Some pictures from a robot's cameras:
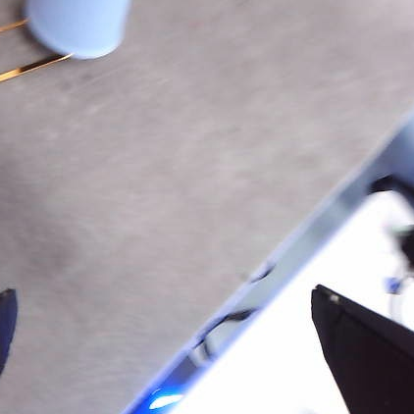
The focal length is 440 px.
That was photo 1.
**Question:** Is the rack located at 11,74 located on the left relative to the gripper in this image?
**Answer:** Yes.

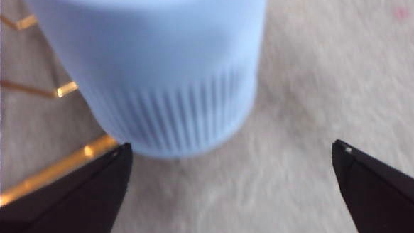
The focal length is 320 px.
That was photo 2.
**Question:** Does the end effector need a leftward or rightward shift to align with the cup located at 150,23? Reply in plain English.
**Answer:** Looks like left.

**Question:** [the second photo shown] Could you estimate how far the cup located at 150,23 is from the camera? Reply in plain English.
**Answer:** About 9.8 centimeters from the camera.

